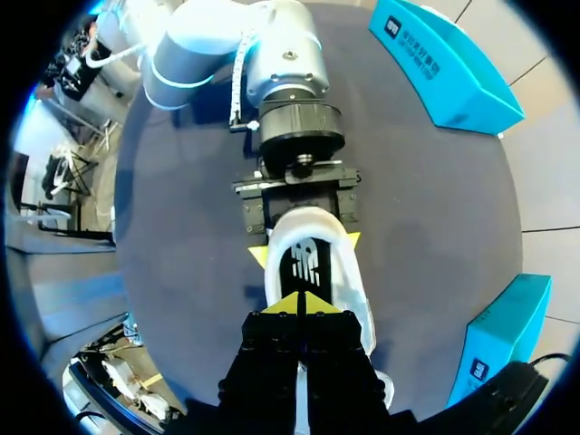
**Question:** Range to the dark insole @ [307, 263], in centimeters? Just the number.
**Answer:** 20.4

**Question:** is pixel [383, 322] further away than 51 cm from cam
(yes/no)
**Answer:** no

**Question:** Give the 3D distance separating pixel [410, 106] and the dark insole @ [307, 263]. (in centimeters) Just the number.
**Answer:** 33.7

